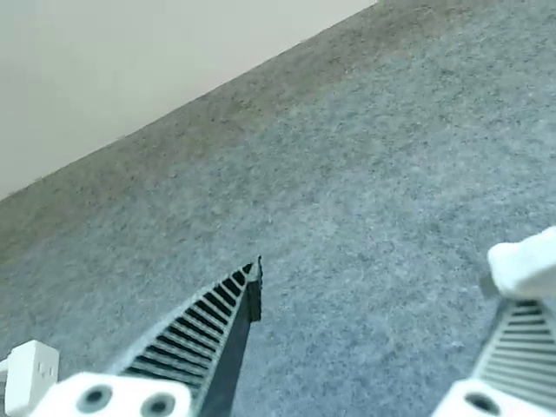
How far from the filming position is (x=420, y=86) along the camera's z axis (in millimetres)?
351

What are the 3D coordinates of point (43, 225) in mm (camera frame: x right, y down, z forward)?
(-253, 16, 424)

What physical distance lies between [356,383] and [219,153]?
0.834 feet

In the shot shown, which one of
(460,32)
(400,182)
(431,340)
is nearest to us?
(431,340)

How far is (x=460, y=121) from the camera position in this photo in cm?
30.9

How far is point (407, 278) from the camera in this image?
0.802 ft

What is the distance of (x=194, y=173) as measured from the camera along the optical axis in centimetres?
38.7

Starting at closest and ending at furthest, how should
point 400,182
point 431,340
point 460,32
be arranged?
point 431,340 < point 400,182 < point 460,32

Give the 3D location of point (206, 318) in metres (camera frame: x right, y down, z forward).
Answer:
(-0.018, 0.027, 0.100)

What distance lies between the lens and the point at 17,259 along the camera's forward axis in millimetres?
402

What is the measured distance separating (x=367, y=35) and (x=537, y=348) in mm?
418

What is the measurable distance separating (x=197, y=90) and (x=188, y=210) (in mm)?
178

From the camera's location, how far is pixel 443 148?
0.978ft

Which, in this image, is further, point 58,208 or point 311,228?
point 58,208

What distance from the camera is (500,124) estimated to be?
294 mm

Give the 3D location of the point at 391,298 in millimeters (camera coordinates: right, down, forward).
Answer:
(69, 54, 240)

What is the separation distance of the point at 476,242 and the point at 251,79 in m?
0.319

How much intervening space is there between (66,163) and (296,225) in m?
0.333

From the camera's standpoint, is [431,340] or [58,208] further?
[58,208]

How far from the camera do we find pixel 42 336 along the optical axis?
1.062ft

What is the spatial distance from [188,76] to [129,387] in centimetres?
42.7

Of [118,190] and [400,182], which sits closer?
[400,182]

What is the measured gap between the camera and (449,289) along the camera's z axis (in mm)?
231
